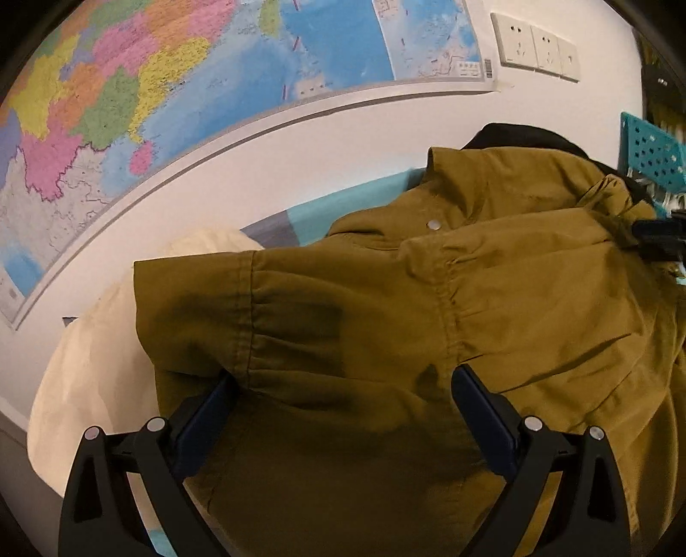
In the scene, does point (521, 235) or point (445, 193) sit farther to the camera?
point (445, 193)

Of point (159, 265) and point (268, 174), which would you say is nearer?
point (159, 265)

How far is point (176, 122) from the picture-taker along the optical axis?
186 millimetres

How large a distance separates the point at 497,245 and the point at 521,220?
0.041 meters

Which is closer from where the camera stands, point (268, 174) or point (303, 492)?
point (303, 492)

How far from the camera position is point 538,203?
192mm

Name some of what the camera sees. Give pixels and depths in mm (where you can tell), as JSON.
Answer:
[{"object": "olive-brown jacket", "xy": [493, 274], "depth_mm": 130}, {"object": "cream garment", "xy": [86, 356]}, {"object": "wall map", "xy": [172, 86]}, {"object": "teal perforated panel", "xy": [652, 150]}]

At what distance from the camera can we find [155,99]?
0.159 meters

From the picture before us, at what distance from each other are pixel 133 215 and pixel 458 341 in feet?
1.124

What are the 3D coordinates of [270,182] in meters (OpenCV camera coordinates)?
(-0.078, -0.118, 0.266)

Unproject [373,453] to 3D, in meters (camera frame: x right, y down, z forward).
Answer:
(0.014, 0.071, 0.099)

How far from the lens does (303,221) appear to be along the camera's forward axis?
29.2 centimetres

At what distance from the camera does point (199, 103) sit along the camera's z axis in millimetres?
182

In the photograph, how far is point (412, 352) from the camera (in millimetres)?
113

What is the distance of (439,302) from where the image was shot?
0.123m

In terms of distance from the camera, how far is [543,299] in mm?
125

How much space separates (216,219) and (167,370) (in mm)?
214

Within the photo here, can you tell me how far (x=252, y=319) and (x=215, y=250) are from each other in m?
0.140
